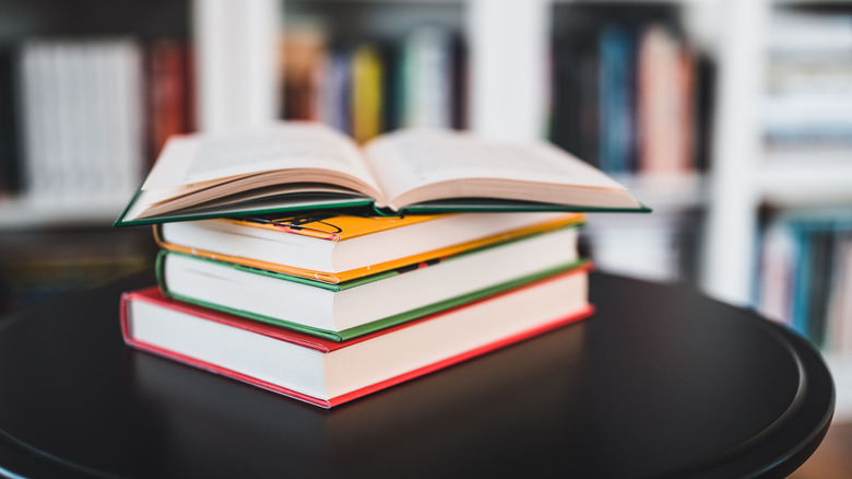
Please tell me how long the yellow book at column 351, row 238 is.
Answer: 20.6 cm
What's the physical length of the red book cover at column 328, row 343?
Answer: 23.2 cm
